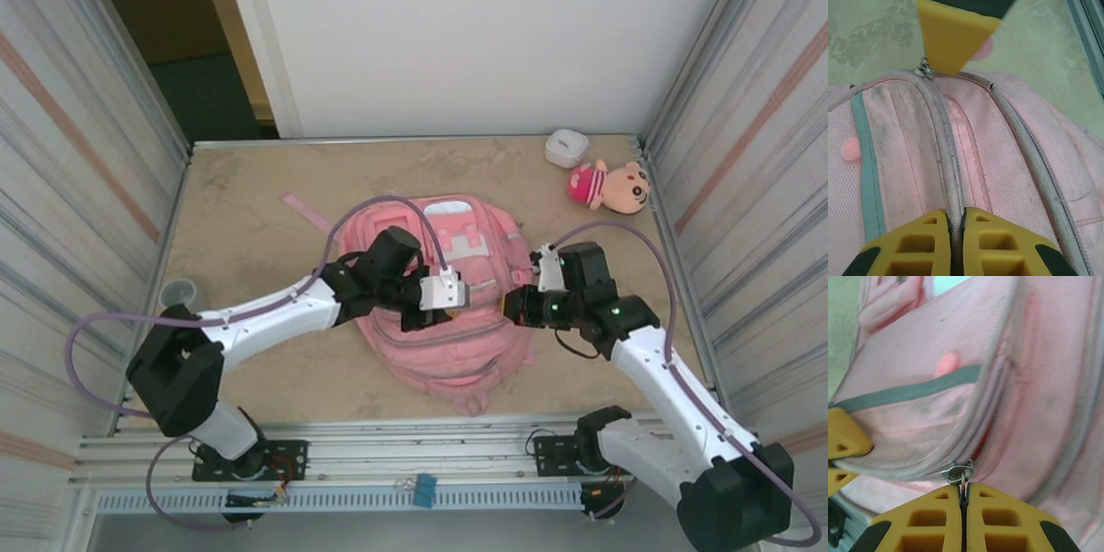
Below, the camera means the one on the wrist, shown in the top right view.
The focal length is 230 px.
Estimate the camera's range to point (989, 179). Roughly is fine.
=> Looks like 0.11 m.
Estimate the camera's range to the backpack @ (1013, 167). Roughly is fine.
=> Looks like 0.11 m.
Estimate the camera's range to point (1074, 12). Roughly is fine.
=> Looks like 0.32 m.
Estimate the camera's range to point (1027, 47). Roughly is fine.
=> Looks like 0.31 m.
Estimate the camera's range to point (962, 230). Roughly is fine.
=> Looks like 0.07 m.
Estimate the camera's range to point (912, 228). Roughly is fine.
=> Looks like 0.07 m.
